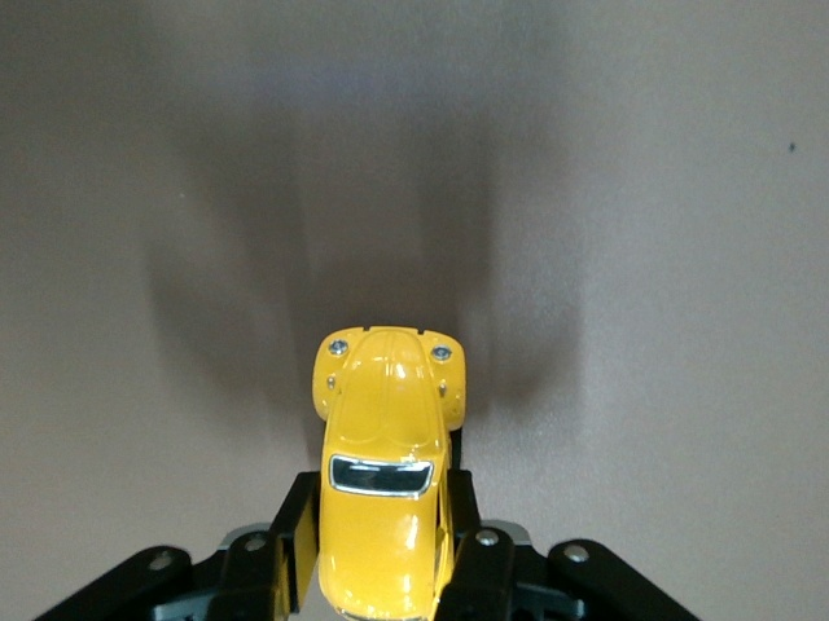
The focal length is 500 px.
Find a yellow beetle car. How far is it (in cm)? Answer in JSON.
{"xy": [390, 384], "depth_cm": 13.9}
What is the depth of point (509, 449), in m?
0.163
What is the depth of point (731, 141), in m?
0.139
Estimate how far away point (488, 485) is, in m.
0.166
